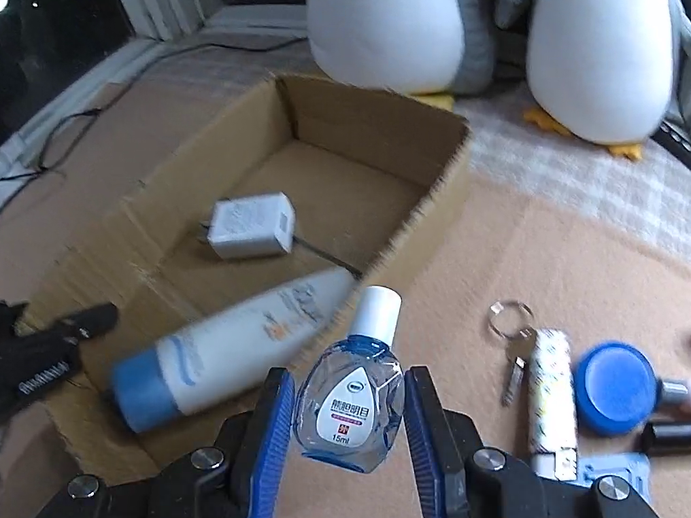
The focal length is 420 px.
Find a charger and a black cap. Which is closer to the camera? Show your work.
Charger: pixel (254, 226), depth ≈ 25.3 cm
Black cap: pixel (685, 436), depth ≈ 15.1 cm
Depths: 15.1 < 25.3
Closer to the camera: black cap
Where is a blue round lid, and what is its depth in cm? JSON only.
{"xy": [614, 387], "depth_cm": 17.6}
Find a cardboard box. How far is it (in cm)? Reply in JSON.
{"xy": [434, 200], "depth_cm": 19.6}
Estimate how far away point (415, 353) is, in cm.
22.2
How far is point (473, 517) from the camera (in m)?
0.065
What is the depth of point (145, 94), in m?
0.466
